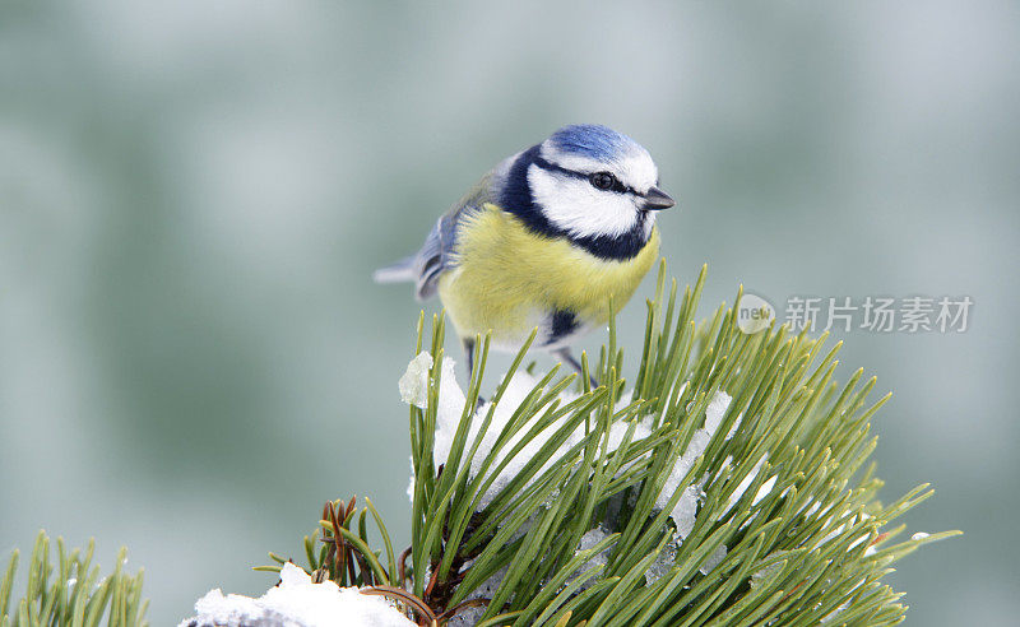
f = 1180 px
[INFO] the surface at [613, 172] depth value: 0.265 metres
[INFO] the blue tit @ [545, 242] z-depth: 0.270 metres
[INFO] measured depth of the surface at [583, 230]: 0.269 metres
